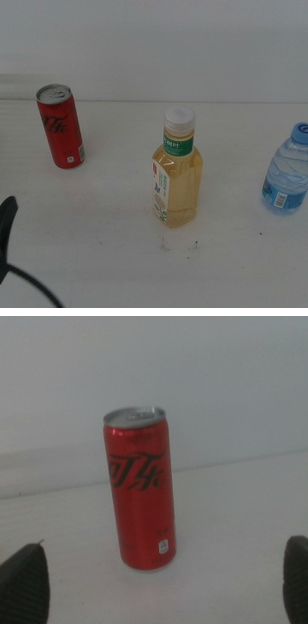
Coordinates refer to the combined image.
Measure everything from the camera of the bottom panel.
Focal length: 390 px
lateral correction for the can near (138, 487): left
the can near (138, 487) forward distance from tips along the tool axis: 0.19 meters
